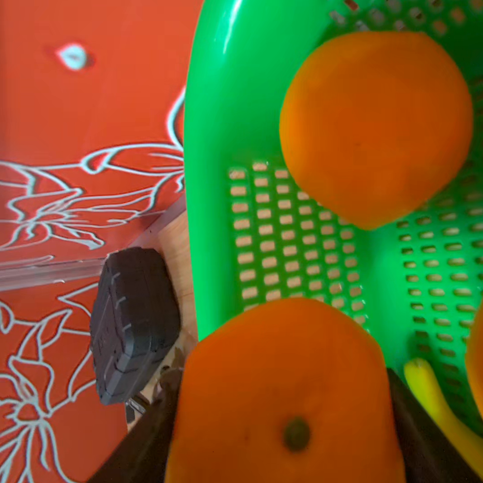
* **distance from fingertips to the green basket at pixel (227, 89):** 11.3 cm.
